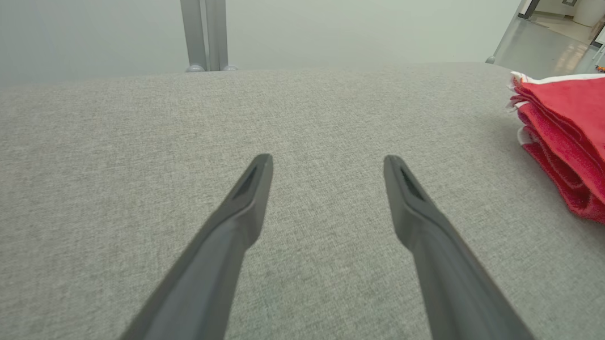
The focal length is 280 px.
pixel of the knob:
not in this picture
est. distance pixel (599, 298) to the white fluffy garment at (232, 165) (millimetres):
not found
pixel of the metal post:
(215, 14)
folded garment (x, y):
(597, 146)
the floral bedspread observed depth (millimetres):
not visible
